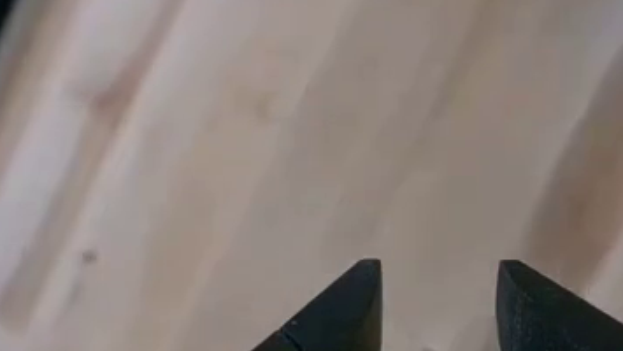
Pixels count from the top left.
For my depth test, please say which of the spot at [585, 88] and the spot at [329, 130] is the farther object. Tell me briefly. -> The spot at [329, 130], by depth.
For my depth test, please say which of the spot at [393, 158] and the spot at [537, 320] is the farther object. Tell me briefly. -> The spot at [393, 158], by depth.
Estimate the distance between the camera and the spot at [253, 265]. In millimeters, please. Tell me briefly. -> 320 mm.
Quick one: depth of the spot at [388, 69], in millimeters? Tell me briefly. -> 298 mm, roughly.
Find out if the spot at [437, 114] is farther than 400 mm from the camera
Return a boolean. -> False
